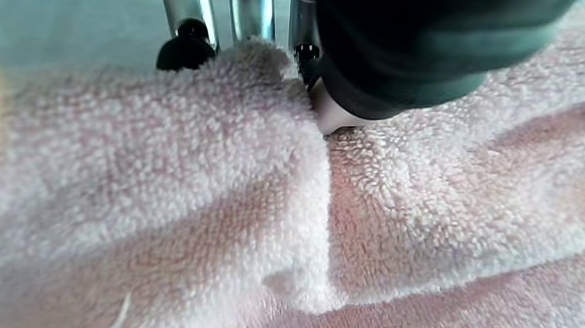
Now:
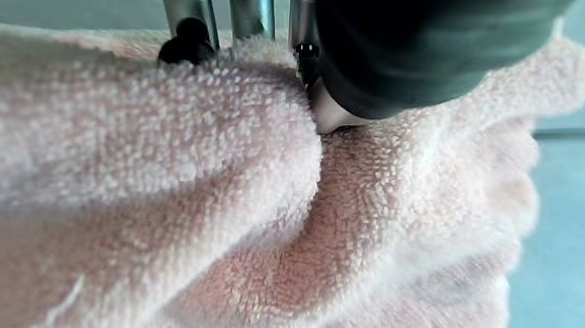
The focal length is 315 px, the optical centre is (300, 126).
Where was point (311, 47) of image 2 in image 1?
on the gripper
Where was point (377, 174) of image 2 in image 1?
moved
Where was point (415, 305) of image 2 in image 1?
out of view
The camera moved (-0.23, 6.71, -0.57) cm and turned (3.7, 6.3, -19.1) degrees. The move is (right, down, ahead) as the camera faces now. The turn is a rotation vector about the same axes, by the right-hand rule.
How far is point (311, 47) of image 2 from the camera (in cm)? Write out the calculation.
Same point in image 1: it moves with the camera, so can't triangulate
Estimated depth ≈ 11.6 cm
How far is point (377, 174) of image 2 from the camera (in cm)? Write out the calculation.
Same point in image 1: it moved, so can't triangulate
Estimated depth ≈ 8.7 cm
